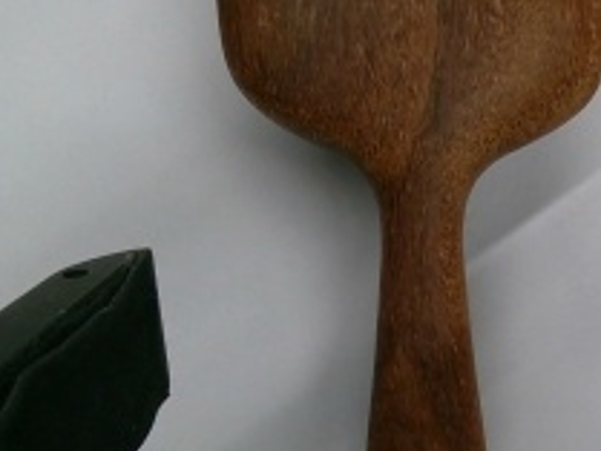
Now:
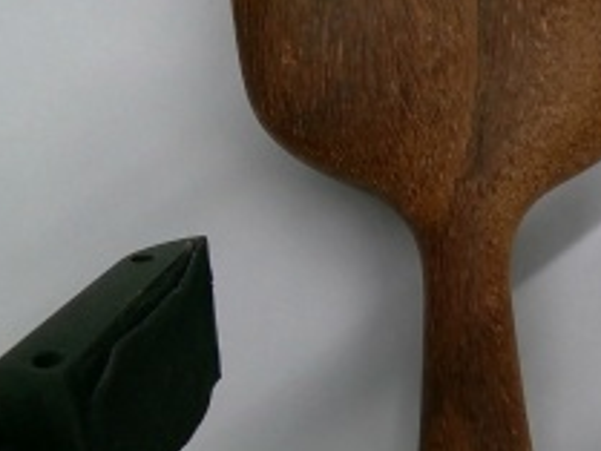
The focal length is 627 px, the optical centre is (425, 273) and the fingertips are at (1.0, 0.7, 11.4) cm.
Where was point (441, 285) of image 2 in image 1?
[397, 237]
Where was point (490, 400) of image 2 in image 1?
[440, 349]
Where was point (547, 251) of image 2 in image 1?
[499, 228]
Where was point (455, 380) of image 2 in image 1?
[408, 328]
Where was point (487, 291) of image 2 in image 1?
[440, 244]
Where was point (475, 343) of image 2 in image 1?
[428, 293]
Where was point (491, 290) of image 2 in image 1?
[444, 244]
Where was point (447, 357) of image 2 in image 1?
[401, 306]
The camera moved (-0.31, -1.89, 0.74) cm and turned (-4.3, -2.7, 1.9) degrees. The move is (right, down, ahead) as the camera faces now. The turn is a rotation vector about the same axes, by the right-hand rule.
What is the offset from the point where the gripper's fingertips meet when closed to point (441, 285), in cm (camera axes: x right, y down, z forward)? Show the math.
Match in image 1: (397, 237)
Lens distortion: small
Without the rotation = (397, 237) rotated by (4.3, 2.7, -1.9) degrees = (425, 190)
Disparity in y = 190 - 285 = -95 px
Pixels from centre = 190 - 273 = -83 px
Depth = (focal length * move down - pixels from centre * move ahead) / disparity = (627 * (-1.89) - (-83) * 0.74) / (-95) = (-1185.03 - (-61.42)) / (-95) = -1123.61 / (-95) = 11.8 cm
Right of the camera = (x - centre x) * depth / focal length = (441 - 425) * 11.8 / 627 = 0.3 cm
Down from the camera = (y - centre y) * depth / focal length = (285 - 273) * 11.8 / 627 = 0.2 cm
Offset = (right, down, depth) - fingertips = (0.3, 0.2, 11.8) - (1.0, 0.7, 11.4) = (-0.7, -0.5, 0.4) cm
If I closed now, would that point be between the fingertips? maybe
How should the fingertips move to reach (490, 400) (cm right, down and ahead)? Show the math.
Match in image 1: (440, 349)
Lens distortion: small
Without the rotation = (440, 349) rotated by (4.3, 2.7, -1.9) degrees = (471, 301)
Disparity in y = 301 - 400 = -99 px
Pixels from centre = 301 - 273 = 28 px
Depth = (focal length * move down - pixels from centre * move ahead) / disparity = (627 * (-1.89) - 28 * 0.74) / (-99) = (-1185.03 - 20.72) / (-99) = -1205.75 / (-99) = 12.2 cm
Right of the camera = (x - centre x) * depth / focal length = (490 - 425) * 12.2 / 627 = 1.3 cm
Down from the camera = (y - centre y) * depth / focal length = (400 - 273) * 12.2 / 627 = 2.5 cm
Offset = (right, down, depth) - fingertips = (1.3, 2.5, 12.2) - (1.0, 0.7, 11.4) = (0.3, 1.8, 0.8) cm
If I closed now, would that point be between the fingertips? no
